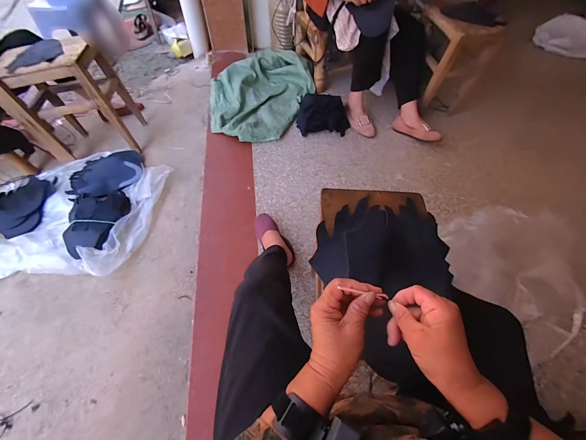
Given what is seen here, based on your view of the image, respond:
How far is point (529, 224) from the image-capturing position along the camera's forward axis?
771 mm

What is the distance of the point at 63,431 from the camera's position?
30.10 inches

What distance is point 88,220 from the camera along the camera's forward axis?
99.1cm

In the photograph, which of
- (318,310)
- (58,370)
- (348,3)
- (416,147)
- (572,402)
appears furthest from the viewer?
(416,147)

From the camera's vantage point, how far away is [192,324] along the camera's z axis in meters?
0.856

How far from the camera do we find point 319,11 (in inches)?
46.89

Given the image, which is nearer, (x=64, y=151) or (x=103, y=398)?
(x=103, y=398)

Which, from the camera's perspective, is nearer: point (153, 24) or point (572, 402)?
point (572, 402)

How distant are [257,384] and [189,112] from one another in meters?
1.373

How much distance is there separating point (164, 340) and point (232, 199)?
54.7 centimetres

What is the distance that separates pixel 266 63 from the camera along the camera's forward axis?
1.477 meters

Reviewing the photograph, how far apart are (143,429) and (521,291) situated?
118.7 cm

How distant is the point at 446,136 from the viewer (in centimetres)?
128.2

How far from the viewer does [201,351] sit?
80.7cm

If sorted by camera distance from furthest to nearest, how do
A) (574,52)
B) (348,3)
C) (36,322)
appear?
(574,52) → (348,3) → (36,322)

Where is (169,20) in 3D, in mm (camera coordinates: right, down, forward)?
(-794, -1282, 1743)

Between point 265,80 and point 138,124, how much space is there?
697 mm

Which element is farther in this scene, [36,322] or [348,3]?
[348,3]

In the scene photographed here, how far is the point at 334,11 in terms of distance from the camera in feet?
3.852

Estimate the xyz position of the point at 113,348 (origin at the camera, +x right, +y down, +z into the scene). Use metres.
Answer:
(-0.564, 0.404, 0.854)

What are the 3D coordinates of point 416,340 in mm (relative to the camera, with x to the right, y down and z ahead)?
(131, 127, 287)

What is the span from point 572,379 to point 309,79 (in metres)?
1.536

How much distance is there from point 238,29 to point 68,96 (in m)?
1.079
